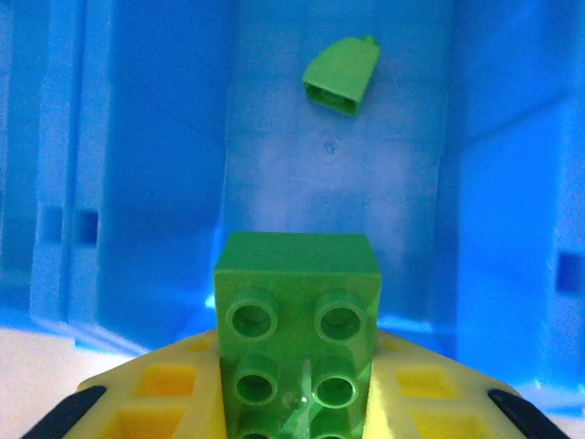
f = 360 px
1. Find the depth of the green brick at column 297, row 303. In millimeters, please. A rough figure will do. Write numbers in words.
Seventy millimetres
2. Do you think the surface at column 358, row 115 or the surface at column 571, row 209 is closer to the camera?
The surface at column 571, row 209
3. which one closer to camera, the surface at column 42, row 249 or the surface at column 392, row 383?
The surface at column 392, row 383
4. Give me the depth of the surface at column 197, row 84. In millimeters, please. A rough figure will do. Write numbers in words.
One hundred seventy-three millimetres
